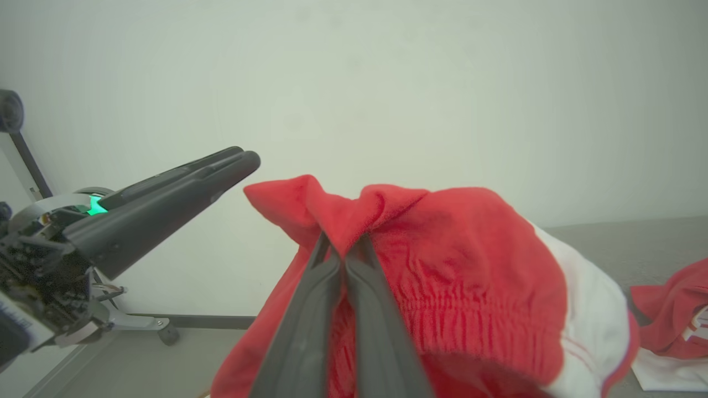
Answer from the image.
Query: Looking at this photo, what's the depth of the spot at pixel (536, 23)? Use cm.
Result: 38.1
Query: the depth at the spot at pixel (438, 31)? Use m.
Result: 0.410
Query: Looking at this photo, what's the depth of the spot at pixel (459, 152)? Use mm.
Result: 489
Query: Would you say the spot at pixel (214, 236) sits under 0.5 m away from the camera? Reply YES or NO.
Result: NO.
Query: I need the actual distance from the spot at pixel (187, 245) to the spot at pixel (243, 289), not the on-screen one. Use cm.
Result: 18.5
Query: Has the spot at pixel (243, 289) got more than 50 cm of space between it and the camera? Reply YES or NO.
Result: YES.
